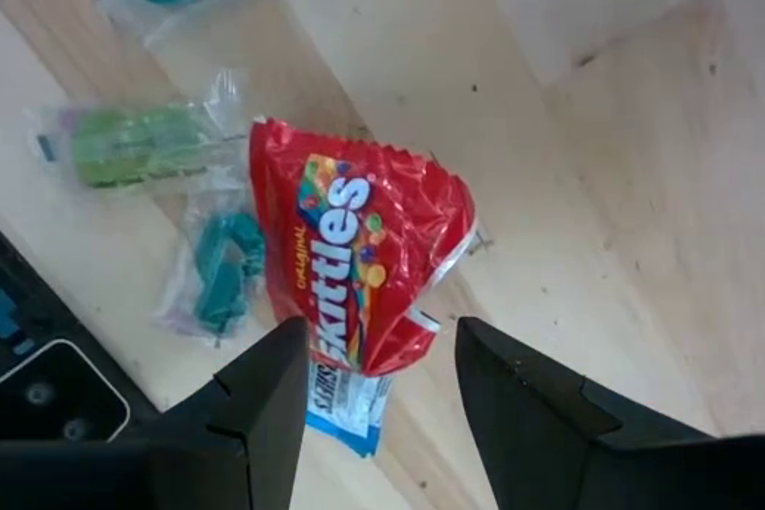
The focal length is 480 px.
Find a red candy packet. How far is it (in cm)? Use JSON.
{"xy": [360, 266], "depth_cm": 12.3}
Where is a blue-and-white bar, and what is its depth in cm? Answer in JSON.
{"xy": [345, 410], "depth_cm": 16.0}
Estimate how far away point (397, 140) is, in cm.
14.1
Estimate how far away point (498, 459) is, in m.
0.084
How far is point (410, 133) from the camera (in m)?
0.139
